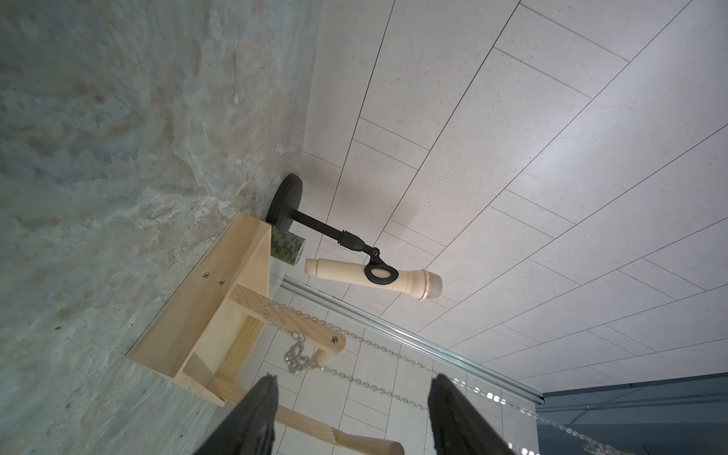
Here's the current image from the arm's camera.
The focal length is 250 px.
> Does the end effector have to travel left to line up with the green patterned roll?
yes
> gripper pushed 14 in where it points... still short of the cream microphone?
no
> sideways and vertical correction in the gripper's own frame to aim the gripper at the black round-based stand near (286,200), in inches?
left: 3.8 and down: 1.3
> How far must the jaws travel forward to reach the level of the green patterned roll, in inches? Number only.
9.2
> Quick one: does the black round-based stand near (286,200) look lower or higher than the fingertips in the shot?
higher
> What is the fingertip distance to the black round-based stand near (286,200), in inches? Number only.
12.2
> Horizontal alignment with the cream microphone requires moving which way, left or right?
right
